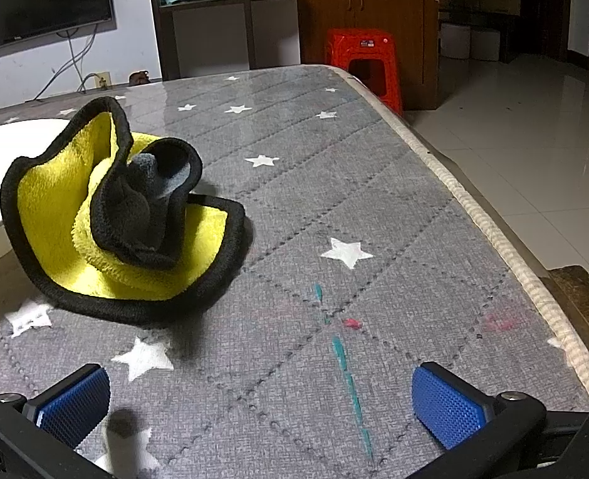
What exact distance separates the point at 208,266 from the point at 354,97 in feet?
0.97

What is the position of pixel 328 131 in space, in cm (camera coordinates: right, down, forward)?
(2.8, -8.6, 36.7)

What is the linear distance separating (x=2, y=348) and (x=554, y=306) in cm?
24.2

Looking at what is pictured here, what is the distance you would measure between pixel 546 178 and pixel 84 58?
7.532ft

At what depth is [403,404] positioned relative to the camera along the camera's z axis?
5.82 inches

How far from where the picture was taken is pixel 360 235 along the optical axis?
23.6cm

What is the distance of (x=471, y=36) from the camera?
11.557 ft

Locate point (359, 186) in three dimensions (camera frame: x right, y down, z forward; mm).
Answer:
(40, -32, 282)

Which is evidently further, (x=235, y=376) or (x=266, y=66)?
(x=266, y=66)

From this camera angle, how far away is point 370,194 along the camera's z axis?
27.3cm

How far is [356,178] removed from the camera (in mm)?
291

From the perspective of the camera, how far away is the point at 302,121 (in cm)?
39.1

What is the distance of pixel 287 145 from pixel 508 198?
1582mm

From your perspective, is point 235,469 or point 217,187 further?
point 217,187

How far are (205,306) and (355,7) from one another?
2.30 m

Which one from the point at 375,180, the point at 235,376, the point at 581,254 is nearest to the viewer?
the point at 235,376

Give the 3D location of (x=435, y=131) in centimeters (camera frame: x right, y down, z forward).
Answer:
(70.8, -53.5, 221.6)

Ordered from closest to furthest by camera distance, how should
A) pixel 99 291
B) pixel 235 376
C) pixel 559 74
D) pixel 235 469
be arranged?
pixel 235 469 → pixel 235 376 → pixel 99 291 → pixel 559 74

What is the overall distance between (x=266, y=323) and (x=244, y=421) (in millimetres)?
48

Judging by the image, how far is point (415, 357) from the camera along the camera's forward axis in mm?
166

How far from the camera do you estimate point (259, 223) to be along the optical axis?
25.1 centimetres

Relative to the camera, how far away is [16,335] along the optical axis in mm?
180

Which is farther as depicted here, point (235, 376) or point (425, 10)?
point (425, 10)
